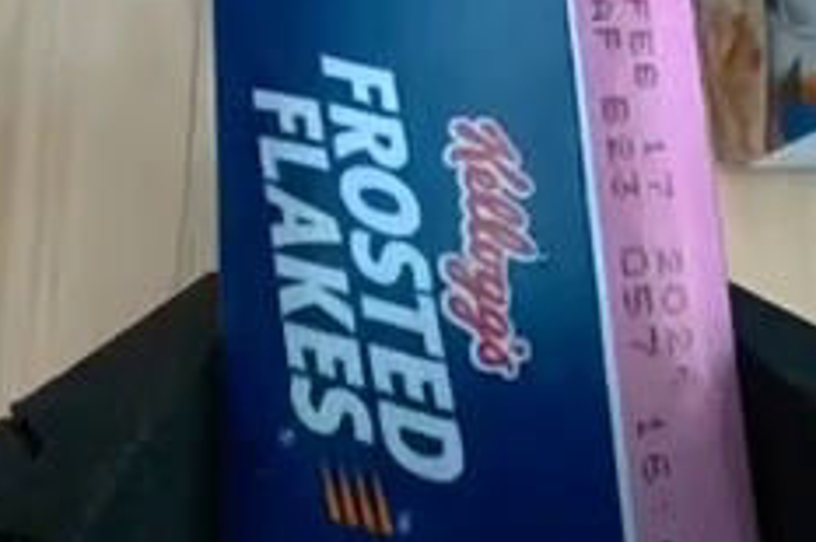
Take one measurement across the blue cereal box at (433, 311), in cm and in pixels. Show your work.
True size ≈ 3.7 cm
Edges: (227, 313), (728, 310)
Apparent size = √((728 - 227)² + (313 - 310)²) = 501 px
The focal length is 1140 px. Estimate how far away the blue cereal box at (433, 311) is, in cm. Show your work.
Distance = focal length · true size / apparent size = 1140 · 3.7 / 501 = 8.4 cm
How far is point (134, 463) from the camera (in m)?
0.069
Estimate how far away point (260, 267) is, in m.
0.085
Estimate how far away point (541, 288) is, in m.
0.084
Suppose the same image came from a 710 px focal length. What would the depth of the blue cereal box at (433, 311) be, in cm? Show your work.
Distance = focal length · true size / apparent size = 710 · 3.7 / 501 = 5.2 cm
